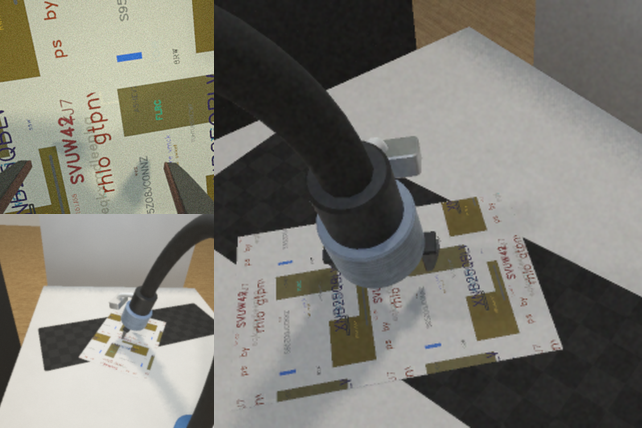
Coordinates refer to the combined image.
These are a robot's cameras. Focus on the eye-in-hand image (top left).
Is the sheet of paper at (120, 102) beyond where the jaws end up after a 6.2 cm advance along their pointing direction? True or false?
False
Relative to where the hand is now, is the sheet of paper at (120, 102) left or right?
right
